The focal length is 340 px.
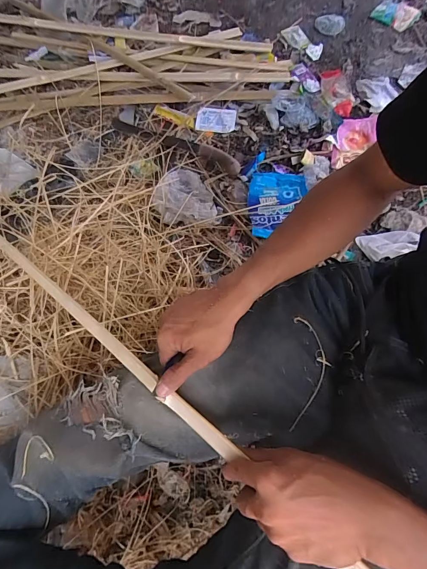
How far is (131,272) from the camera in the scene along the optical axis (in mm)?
657

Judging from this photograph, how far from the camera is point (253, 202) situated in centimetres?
81.0

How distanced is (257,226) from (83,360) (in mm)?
476

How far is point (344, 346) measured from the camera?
42.4cm

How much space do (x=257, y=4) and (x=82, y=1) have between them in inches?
22.43

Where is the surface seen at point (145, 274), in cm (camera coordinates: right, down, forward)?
(-14.0, -2.2, 66.3)

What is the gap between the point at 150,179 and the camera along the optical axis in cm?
84.4

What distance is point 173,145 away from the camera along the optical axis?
0.876m

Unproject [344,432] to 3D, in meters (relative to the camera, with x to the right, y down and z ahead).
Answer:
(0.145, 0.166, 0.399)

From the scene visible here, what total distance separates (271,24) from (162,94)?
0.416 metres

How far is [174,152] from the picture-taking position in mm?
871

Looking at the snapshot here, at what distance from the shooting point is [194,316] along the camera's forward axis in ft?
1.318

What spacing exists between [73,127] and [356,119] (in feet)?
2.513

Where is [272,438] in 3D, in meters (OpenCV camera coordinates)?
(0.076, 0.202, 0.457)

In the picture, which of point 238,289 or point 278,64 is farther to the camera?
point 278,64

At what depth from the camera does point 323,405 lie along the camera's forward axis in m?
0.420

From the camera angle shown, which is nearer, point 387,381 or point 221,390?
point 387,381

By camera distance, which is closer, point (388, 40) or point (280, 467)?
point (280, 467)

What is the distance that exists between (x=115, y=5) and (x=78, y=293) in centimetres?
102.1

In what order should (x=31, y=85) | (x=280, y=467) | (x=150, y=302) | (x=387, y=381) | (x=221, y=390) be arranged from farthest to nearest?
(x=31, y=85) > (x=150, y=302) > (x=221, y=390) > (x=387, y=381) > (x=280, y=467)

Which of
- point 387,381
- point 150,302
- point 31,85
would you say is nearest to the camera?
point 387,381

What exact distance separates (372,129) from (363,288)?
2.144 feet

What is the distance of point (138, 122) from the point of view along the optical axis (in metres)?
0.919
